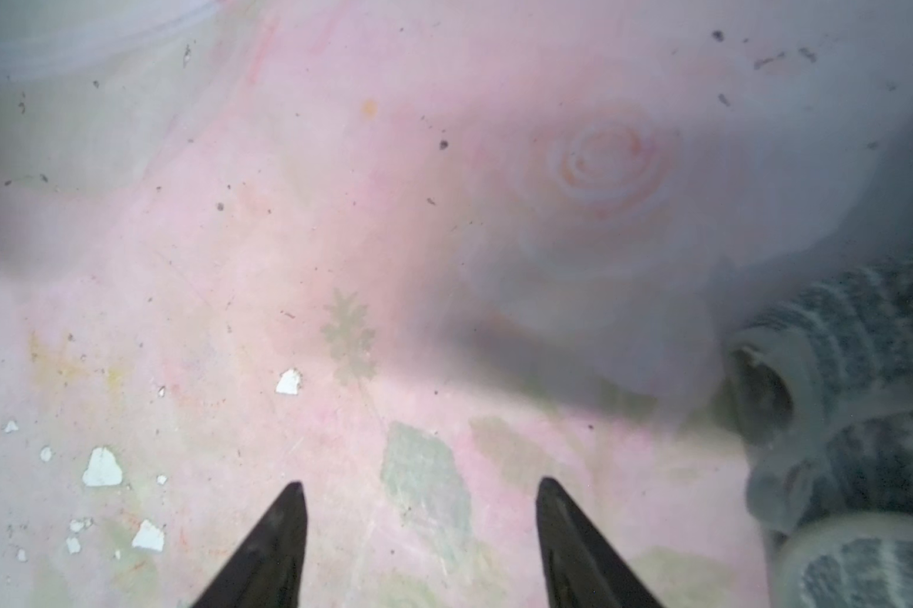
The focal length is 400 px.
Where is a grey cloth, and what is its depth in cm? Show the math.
Pixel: (850, 362)
Edges: (845, 273), (858, 509)
Span in the image = √((858 - 845)² + (509 - 273)²) = 236 px
Physical span ≈ 7.0 cm
Distance from the camera = focal length · physical span / span in the image = 400 · 7.0 / 236 = 11.9 cm
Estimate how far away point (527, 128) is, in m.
0.143
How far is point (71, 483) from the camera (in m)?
0.180
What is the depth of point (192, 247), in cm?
16.9
